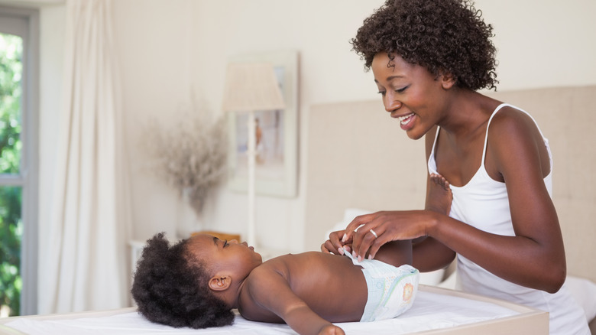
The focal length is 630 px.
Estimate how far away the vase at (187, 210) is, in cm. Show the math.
Endpoints: (187, 187), (186, 237)
Physical span ≈ 37.3 cm
Span in the image = √((187 - 186)² + (237 - 187)²) = 50 px
Distance = focal length × physical span / span in the image = 630 × 37.3 / 50 = 470.0 cm
